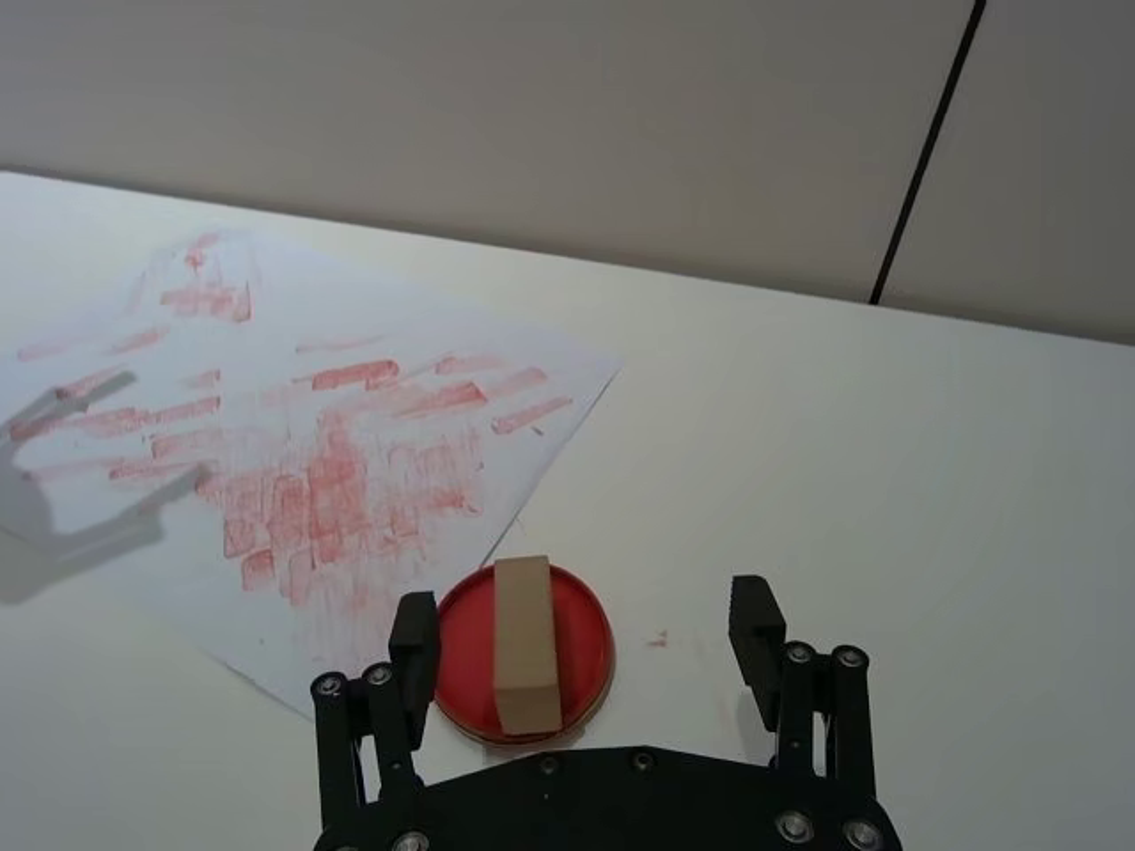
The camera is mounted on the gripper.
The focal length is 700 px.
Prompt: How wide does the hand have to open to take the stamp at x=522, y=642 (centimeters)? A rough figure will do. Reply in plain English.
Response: The span of the stamp at x=522, y=642 from edge to edge is 2 cm.

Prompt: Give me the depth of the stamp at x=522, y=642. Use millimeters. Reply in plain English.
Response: The stamp at x=522, y=642 is at a depth of 202 mm.

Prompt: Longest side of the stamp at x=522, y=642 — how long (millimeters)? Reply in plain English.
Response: The overall length of the stamp at x=522, y=642 works out to 53 mm.

